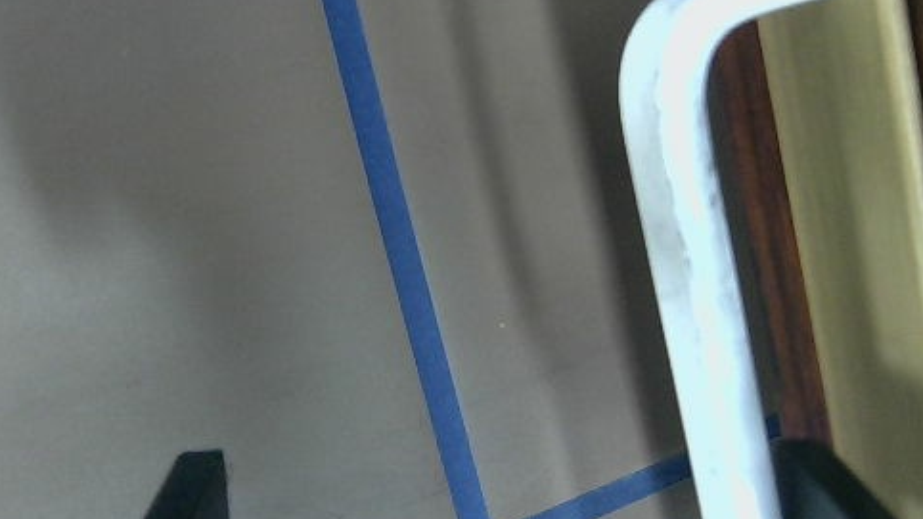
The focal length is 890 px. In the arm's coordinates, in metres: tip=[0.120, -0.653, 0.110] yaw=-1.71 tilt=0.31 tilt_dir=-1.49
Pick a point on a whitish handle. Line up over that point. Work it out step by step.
Whitish handle: pixel (701, 259)
Spot straight below the gripper: (359, 327)
Offset right in the image ~ 0.025 m
Offset up in the image ~ 0.041 m
Image right, in the arm's axes = (cos(yaw), sin(yaw)) = (cos(-1.71), sin(-1.71)) = (-0.139, -0.990)
Image up, in the arm's axes = (-sin(yaw), cos(yaw)) = (0.990, -0.139)
Move = offset right * image right + offset up * image up = 0.025 * (-0.139, -0.990) + 0.041 * (0.990, -0.139) = (0.037, -0.030) m
New position = tip + move = (0.120, -0.653) + (0.037, -0.030) = (0.157, -0.683) m
Distance to move = sqrt(0.037**2 + (-0.030)**2) = 0.048 m
Lined up already (within 0.02 m)? 0.048 >= 0.02, so no
